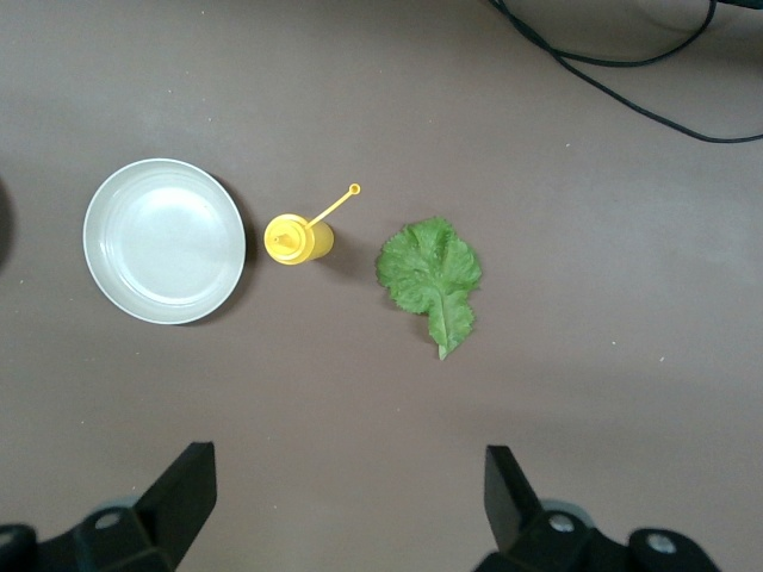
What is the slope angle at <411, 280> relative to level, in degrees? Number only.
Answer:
13
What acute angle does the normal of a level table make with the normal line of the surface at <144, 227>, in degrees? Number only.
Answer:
2
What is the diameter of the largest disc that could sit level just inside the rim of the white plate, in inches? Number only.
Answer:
7.3
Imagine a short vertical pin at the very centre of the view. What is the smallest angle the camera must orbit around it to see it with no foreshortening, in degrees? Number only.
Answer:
84
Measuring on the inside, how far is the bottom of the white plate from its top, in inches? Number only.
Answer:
0.7
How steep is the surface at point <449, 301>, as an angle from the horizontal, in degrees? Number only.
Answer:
13
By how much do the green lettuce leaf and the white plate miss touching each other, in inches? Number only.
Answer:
6.4
